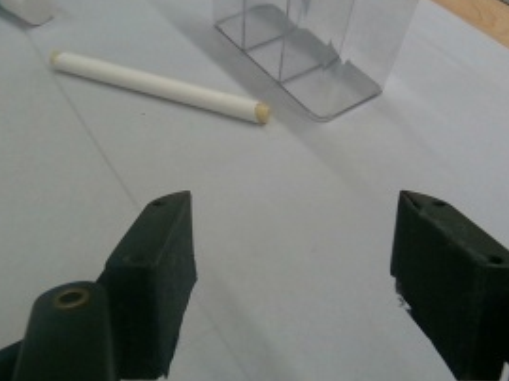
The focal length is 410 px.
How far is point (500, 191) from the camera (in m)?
0.233
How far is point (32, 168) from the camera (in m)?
0.222
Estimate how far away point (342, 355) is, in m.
0.175
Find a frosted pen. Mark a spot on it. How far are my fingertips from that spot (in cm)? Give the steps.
Where the fingertips would meet: pixel (289, 223), depth ≈ 11.2 cm
Frosted pen: pixel (229, 104), depth ≈ 24.8 cm
Forward = object depth − fingertip depth = 24.8 − 11.2 = 13.6 cm
Right of the fingertips ≈ -2.6 cm
Down from the fingertips ≈ -6.4 cm
Straight-line distance = √(forward² + right² + down²) = √(13.6² + (-2.6)² + (-6.4)²) = 15.3 cm
